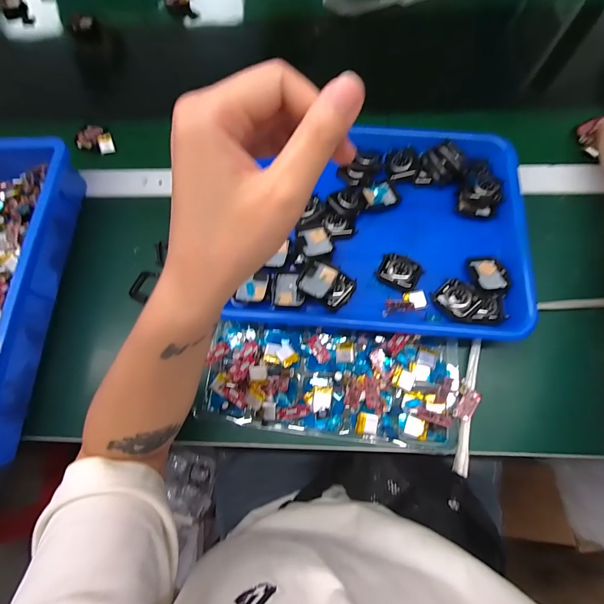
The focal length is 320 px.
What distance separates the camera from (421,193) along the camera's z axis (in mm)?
371

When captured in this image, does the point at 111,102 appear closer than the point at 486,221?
No

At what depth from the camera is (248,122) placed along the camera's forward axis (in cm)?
13.4

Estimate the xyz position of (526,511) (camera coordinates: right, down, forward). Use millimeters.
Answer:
(469, 439, 673)

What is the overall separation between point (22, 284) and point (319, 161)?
1.106 ft

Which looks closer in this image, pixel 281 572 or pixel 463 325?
pixel 281 572

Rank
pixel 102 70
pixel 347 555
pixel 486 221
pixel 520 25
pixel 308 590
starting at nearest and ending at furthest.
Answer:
1. pixel 308 590
2. pixel 347 555
3. pixel 486 221
4. pixel 102 70
5. pixel 520 25

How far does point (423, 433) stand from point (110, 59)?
1.634 metres

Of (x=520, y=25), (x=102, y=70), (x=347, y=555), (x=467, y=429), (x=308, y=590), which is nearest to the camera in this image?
(x=308, y=590)

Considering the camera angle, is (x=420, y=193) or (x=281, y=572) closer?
(x=281, y=572)

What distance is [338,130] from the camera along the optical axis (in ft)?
0.431

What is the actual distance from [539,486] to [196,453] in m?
0.767

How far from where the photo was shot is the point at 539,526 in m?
0.652

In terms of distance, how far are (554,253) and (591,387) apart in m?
0.152

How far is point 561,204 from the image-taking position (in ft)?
1.257

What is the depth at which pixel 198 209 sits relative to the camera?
126 mm

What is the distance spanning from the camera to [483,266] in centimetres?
34.3

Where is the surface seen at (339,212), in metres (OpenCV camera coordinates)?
(0.041, -0.099, 0.355)

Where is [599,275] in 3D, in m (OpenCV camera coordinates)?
(0.306, -0.027, 0.331)

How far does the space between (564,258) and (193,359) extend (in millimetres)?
405

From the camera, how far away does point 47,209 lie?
13.58 inches

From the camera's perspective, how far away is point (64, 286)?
406 mm

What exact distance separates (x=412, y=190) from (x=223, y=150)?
300mm
